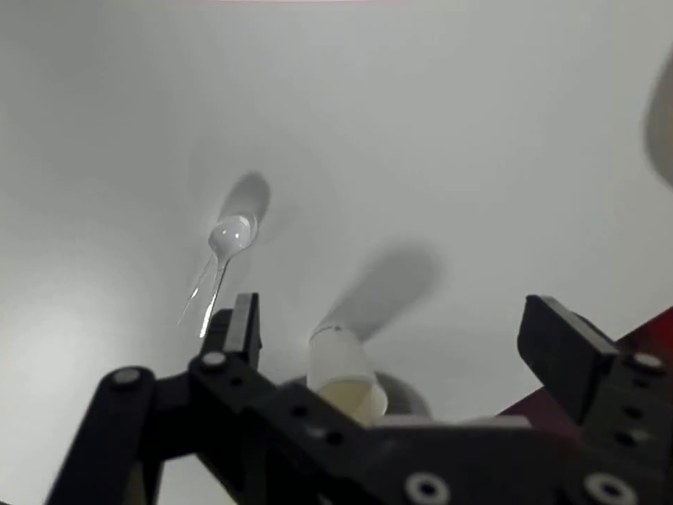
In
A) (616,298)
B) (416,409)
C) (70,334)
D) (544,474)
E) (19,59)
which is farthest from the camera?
(416,409)

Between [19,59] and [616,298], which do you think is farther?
[616,298]

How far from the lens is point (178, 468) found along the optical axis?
60.1cm

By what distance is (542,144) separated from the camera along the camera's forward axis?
0.427m

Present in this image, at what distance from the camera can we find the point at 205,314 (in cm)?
47.5

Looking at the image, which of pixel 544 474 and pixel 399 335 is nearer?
pixel 544 474

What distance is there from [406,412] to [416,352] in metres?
0.098

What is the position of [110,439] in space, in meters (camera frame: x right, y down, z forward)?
(-0.041, 0.034, 0.084)

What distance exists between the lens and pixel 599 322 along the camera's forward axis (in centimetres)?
54.8

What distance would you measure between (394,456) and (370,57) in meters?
0.342

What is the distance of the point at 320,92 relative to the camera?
1.232ft

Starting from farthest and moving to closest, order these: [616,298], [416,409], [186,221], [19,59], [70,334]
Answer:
[416,409], [616,298], [70,334], [186,221], [19,59]

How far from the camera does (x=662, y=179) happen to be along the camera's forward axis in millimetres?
461

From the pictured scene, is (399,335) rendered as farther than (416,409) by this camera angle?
No

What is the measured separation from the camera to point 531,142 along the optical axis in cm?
42.4

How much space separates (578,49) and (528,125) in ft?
0.206

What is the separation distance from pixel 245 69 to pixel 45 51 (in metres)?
0.145

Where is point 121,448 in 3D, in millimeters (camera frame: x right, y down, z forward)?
(-38, 35, 82)

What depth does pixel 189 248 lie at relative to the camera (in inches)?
17.05

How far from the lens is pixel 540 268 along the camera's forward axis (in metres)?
0.498

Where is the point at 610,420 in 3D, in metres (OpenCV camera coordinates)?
(0.050, 0.031, 0.093)

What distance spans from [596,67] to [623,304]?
26.3 cm

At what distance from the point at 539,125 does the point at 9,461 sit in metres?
0.691
